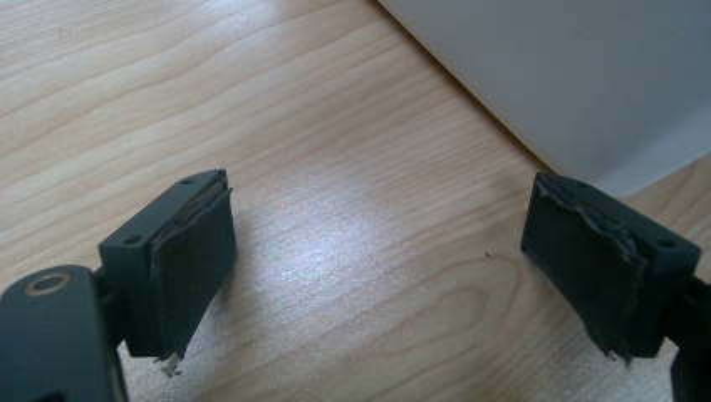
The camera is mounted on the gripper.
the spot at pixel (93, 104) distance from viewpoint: 11.9 centimeters.
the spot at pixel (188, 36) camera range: 13.3 centimeters.
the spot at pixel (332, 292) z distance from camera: 9.7 centimeters.
